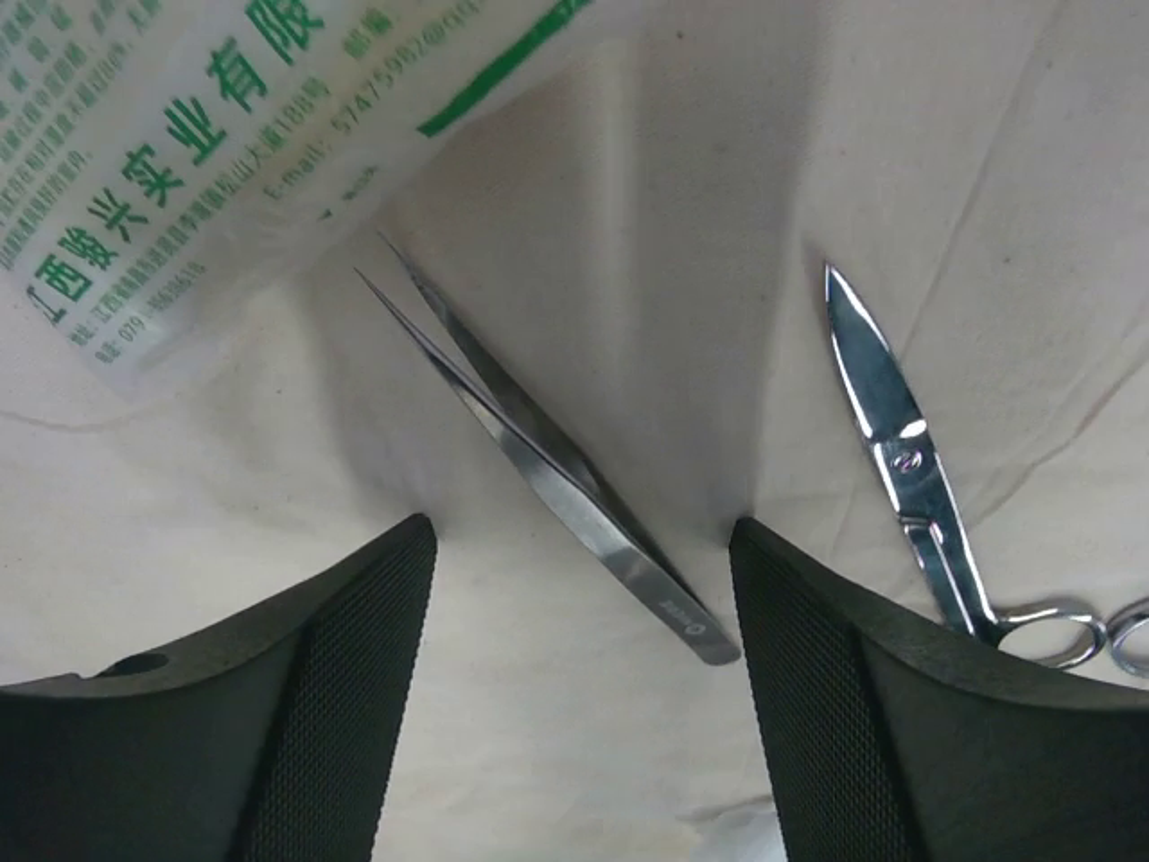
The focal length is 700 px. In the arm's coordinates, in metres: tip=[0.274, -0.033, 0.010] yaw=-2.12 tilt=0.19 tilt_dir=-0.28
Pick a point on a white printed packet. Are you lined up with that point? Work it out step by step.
White printed packet: pixel (198, 126)
Spot straight below the gripper: (581, 532)
Offset right in the image ~ -0.033 m
Offset up in the image ~ 0.091 m
Image right, in the arm's axes = (cos(yaw), sin(yaw)) = (cos(-2.12), sin(-2.12)) = (-0.522, -0.853)
Image up, in the arm's axes = (-sin(yaw), cos(yaw)) = (0.853, -0.522)
Move = offset right * image right + offset up * image up = -0.033 * (-0.522, -0.853) + 0.091 * (0.853, -0.522) = (0.095, -0.019) m
Target = tip + move = (0.274, -0.033) + (0.095, -0.019) = (0.369, -0.052) m
Length of the move = sqrt(0.095**2 + (-0.019)**2) = 0.097 m
Lined up (within 0.02 m)? 0.097 >= 0.02, so no
